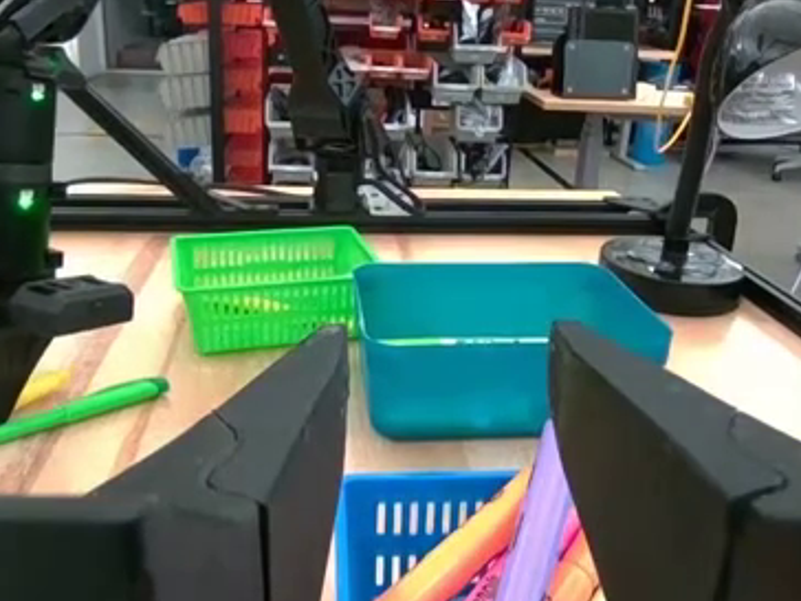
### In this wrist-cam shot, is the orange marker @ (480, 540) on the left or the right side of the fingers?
Right

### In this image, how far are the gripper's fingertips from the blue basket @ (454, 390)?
0.307 m

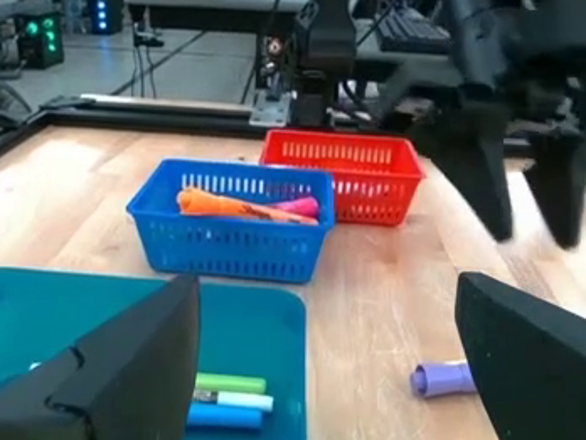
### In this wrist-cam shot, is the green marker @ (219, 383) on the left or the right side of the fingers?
Left

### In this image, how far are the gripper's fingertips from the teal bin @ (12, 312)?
0.253 m

